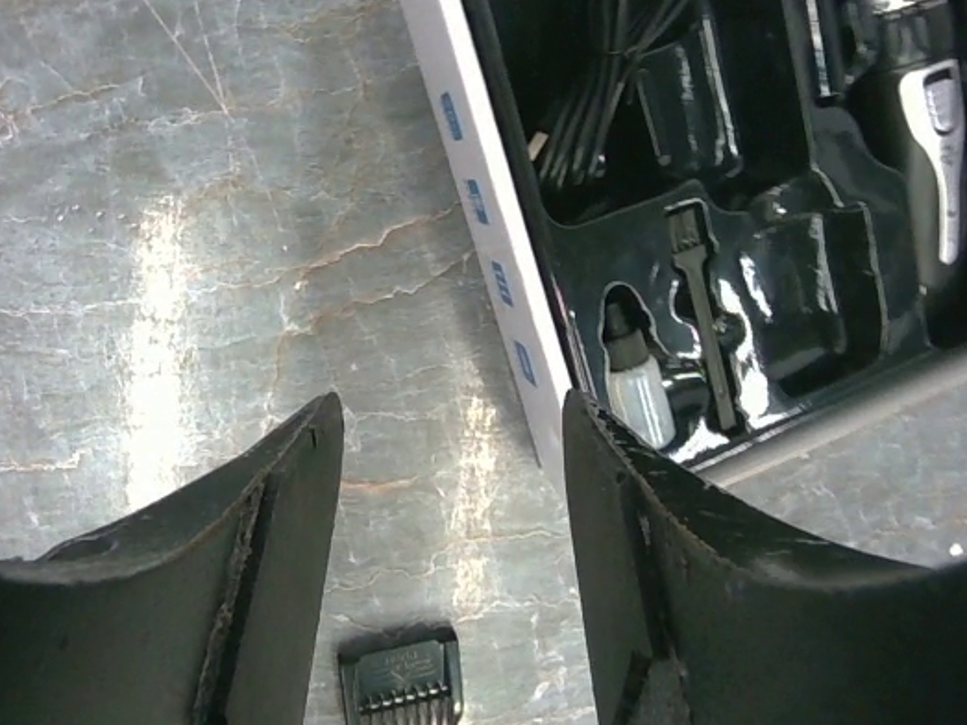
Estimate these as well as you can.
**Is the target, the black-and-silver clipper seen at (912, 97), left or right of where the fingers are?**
right

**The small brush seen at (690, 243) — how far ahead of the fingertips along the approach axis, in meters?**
0.094 meters

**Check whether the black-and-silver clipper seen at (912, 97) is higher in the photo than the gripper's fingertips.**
yes

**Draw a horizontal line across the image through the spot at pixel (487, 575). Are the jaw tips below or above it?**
above

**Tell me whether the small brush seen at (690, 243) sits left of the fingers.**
no

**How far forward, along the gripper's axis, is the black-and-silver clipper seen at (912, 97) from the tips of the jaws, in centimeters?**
14.4 centimeters

